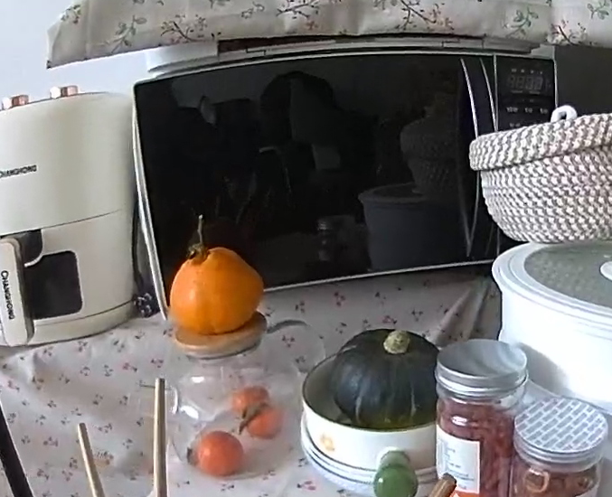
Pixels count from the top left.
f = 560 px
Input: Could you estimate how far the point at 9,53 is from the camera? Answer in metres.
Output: 0.778 metres.
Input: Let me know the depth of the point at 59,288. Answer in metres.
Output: 0.612 metres.
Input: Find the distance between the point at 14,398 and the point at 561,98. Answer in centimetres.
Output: 88.6 centimetres.
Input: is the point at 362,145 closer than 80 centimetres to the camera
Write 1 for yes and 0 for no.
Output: 1
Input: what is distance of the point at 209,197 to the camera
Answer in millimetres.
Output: 563 millimetres.
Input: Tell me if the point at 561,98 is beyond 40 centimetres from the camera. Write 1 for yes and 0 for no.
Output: 1
